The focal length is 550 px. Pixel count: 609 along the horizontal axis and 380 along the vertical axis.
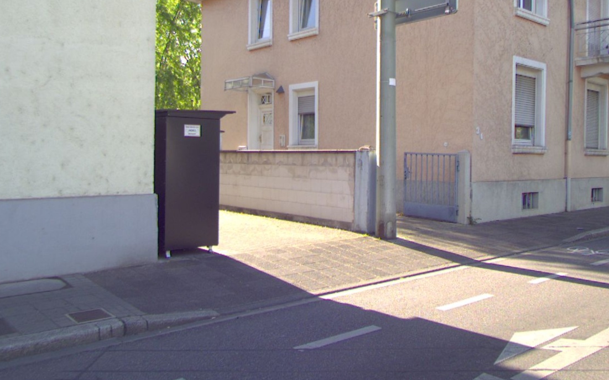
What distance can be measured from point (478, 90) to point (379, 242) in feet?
16.2

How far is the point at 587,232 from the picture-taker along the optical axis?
1133cm

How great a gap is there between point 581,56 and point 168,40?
21.1 metres

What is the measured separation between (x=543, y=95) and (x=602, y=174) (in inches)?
162

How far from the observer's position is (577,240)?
1061 centimetres

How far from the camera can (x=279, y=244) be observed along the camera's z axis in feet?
28.0

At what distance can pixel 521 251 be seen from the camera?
936 centimetres

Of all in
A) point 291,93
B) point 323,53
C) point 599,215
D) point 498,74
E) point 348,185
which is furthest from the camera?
point 291,93

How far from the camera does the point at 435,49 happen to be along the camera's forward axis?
1282 centimetres

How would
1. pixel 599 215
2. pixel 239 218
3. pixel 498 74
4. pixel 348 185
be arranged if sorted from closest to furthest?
pixel 348 185, pixel 239 218, pixel 498 74, pixel 599 215

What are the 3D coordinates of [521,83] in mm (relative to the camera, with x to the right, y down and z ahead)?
(5456, -2580, 13793)

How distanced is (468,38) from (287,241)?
6.56m

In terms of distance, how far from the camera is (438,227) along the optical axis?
11.1m

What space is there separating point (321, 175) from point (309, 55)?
20.6 feet

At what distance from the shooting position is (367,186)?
9.95m

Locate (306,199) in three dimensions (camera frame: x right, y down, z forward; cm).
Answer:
(4, 19, 1124)

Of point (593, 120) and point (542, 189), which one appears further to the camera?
point (593, 120)

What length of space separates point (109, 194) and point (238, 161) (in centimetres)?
640

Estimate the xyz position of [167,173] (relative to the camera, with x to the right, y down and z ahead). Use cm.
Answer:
(-183, -21, 728)

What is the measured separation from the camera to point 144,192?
7.05m

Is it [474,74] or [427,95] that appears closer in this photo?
[474,74]

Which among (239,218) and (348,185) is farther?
(239,218)

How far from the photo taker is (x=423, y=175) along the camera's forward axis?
43.1ft
